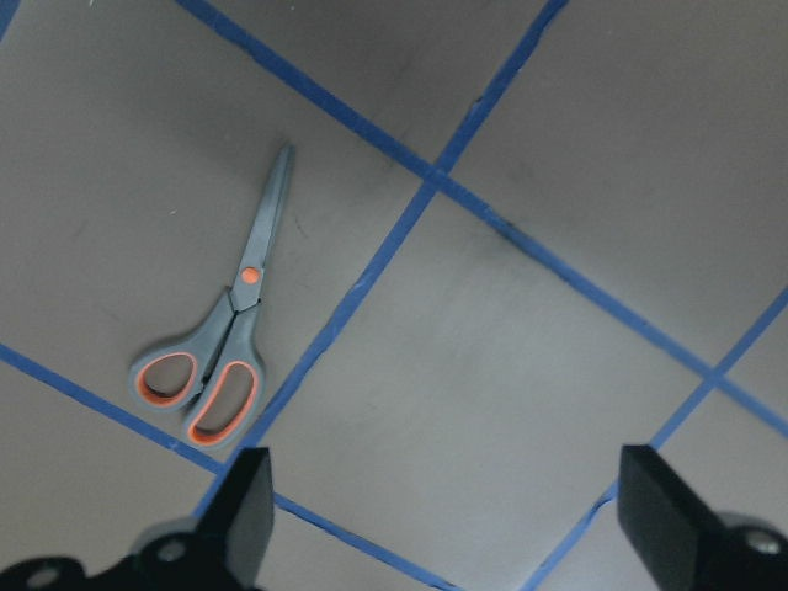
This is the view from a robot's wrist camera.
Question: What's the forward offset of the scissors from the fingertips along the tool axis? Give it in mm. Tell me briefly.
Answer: 182 millimetres forward.

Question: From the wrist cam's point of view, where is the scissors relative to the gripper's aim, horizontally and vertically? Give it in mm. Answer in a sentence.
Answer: Adjust 119 millimetres left and 3 millimetres up.

